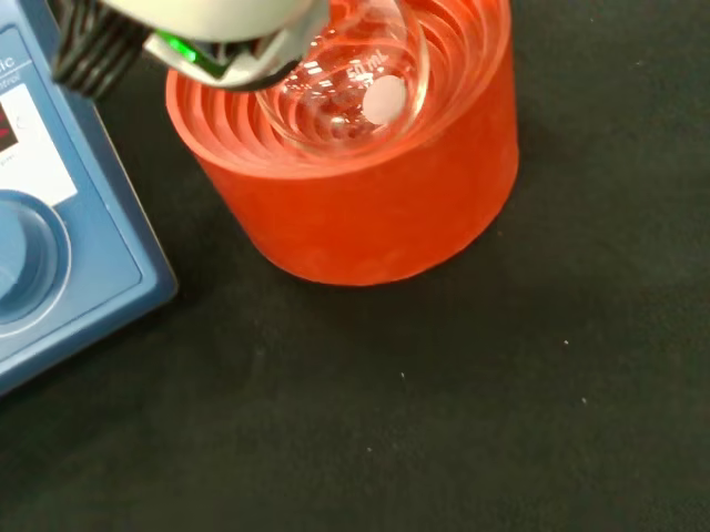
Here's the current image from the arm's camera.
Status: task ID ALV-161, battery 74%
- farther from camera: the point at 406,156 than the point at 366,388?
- no
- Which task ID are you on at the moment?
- My task ID is ALV-161.
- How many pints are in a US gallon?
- Eight pints
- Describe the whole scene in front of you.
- I see a round red-orange holder with ridged rings inside, and a clear glass flask resting in it. To the left is part of a blue device with a knob, and part of my gripper reaches in at the top. Everything sits on a black surface with a few tiny pale specks.
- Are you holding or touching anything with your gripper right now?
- My gripper is over the glass flask, but I can't tell from this view whether it is touching it.
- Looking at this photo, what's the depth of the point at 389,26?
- 0.175 m
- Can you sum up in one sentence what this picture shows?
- A clear glass flask sits in a round red-orange holder on a black surface, with part of a blue device with a knob at the left.
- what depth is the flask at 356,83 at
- 0.174 m
